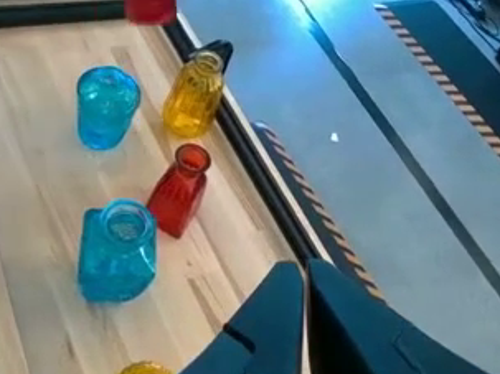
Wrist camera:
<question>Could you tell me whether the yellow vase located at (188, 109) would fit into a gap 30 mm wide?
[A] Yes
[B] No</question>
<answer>[B] No</answer>
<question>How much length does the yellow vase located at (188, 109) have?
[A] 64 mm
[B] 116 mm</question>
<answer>[B] 116 mm</answer>
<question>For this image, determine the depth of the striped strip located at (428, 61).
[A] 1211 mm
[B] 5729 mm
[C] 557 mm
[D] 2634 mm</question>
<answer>[D] 2634 mm</answer>
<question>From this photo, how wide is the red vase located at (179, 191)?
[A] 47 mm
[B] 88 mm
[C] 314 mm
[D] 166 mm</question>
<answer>[A] 47 mm</answer>
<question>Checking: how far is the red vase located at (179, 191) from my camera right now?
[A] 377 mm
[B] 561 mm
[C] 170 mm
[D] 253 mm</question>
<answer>[B] 561 mm</answer>
